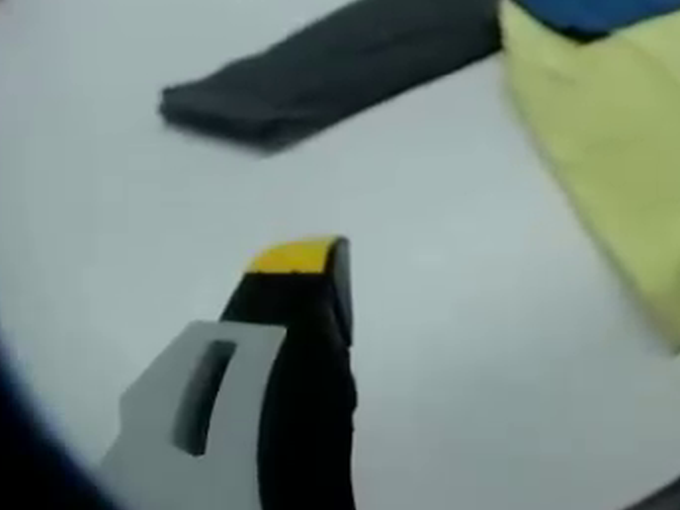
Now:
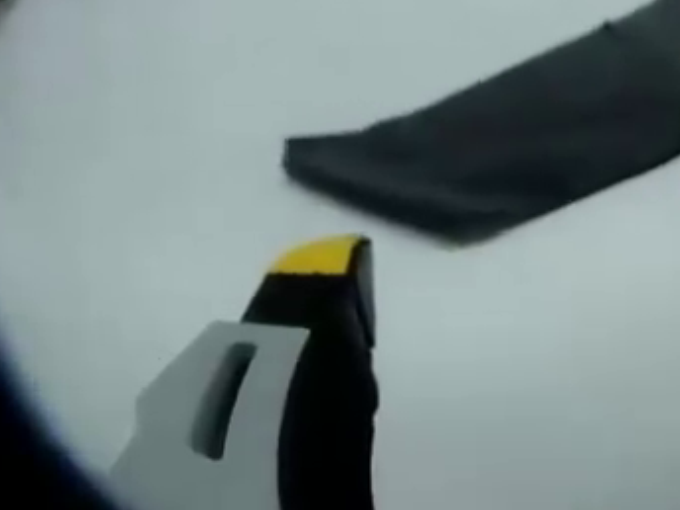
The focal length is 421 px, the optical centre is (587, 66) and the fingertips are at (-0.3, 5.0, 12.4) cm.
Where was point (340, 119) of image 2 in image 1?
[203, 67]
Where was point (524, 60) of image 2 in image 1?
[353, 1]
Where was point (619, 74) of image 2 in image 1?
[428, 2]
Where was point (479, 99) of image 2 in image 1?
[311, 36]
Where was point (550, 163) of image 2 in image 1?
[357, 77]
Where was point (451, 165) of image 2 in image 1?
[280, 87]
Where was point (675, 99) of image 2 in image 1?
[475, 17]
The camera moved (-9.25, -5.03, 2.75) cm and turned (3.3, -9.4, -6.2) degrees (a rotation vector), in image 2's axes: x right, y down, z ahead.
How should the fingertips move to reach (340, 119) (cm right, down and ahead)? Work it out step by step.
Same point in image 1: (203, 67)
Lens distortion: too large to triangulate
Depth ~ 25.7 cm
Right of the camera ~ -17.3 cm
Down from the camera ~ 3.7 cm
From the fingertips = (right, down, depth) - fingertips = (-17.3, 3.7, 25.7) - (-0.3, 5.0, 12.4) = (-17.0, -1.3, 13.3) cm
Would closing now pinch that exact spot? no
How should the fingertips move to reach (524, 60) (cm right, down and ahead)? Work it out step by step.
Same point in image 1: (353, 1)
Lens distortion: too large to triangulate
Depth ~ 32.9 cm
Right of the camera = (x - centre x) * depth / focal length = (524 - 587) * 32.9 / 421 = -4.9 cm
Down from the camera = (y - centre y) * depth / focal length = (60 - 66) * 32.9 / 421 = -0.5 cm
From the fingertips = (right, down, depth) - fingertips = (-4.9, -0.5, 32.9) - (-0.3, 5.0, 12.4) = (-4.6, -5.5, 20.5) cm
Would closing now pinch that exact spot? no
